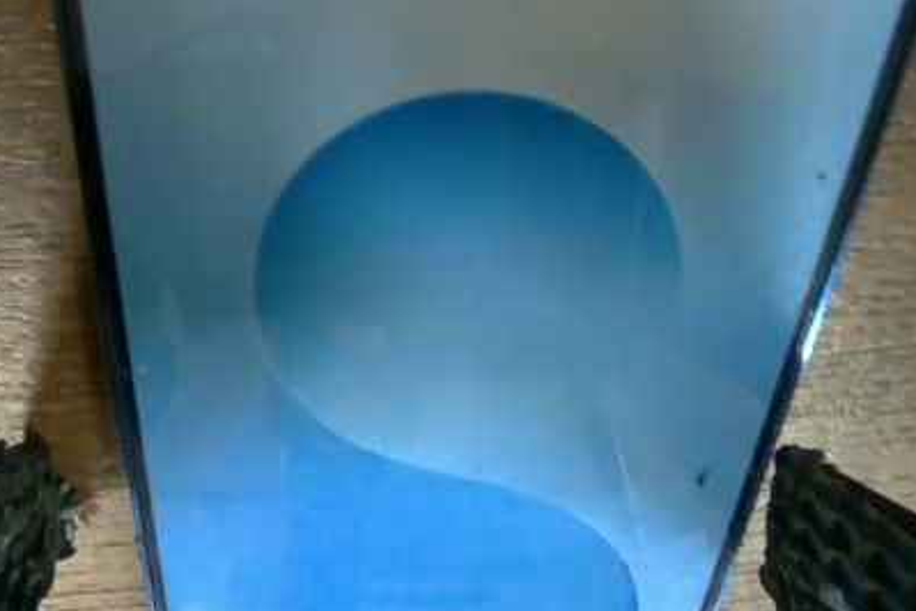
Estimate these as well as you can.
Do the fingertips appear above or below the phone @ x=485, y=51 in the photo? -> Below.
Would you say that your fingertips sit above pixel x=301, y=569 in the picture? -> Yes.
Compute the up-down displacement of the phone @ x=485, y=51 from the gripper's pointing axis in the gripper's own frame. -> 5.6cm up.
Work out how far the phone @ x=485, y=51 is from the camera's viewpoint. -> Around 7.0cm.
